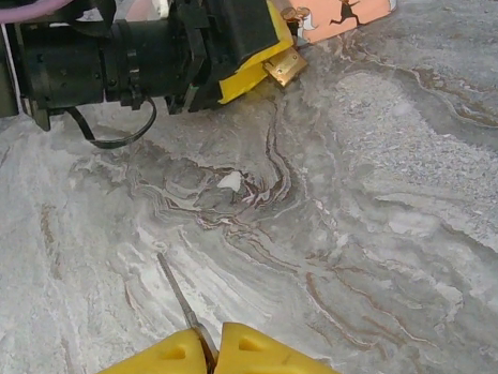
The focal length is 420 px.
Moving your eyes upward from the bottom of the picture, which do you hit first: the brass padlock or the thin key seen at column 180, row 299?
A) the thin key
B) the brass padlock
A
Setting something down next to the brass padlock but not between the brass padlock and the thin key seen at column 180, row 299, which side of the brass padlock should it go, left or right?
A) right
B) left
A
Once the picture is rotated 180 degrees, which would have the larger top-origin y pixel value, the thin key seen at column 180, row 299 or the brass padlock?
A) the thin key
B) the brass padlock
B
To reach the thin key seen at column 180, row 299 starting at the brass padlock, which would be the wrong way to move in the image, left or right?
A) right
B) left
A
